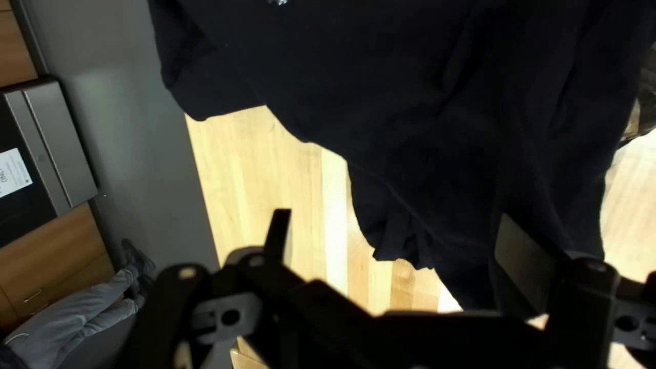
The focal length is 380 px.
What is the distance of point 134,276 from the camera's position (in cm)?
256.2

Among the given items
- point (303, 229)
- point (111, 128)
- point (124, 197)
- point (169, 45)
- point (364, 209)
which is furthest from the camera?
point (124, 197)

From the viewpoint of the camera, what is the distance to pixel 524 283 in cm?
14.0

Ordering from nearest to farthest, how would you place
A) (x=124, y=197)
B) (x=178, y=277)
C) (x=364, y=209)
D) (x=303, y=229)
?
1. (x=178, y=277)
2. (x=364, y=209)
3. (x=303, y=229)
4. (x=124, y=197)

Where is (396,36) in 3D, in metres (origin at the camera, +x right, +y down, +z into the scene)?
(0.042, -0.092, 0.232)

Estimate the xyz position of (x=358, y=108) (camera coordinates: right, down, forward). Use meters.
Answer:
(0.020, -0.052, 0.256)

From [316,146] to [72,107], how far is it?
2281mm

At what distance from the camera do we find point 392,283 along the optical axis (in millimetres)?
423

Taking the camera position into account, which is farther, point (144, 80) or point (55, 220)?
point (55, 220)

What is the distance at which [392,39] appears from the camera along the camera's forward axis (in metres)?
0.23

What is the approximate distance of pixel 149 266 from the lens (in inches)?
100.98

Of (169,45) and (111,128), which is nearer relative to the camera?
(169,45)

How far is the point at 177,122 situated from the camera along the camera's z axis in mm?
1793

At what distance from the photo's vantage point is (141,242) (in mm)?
2461

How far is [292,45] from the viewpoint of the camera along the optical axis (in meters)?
0.25

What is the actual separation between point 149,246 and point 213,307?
262.0 centimetres

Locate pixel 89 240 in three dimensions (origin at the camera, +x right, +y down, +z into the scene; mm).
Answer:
(-1517, 357, 2386)

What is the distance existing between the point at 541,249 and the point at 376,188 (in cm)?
21.1

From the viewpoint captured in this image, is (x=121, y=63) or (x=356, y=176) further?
(x=121, y=63)

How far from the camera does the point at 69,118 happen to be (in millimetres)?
2118

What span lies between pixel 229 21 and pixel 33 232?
242.0 cm

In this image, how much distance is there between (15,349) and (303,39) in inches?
98.12

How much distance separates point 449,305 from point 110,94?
2048 millimetres
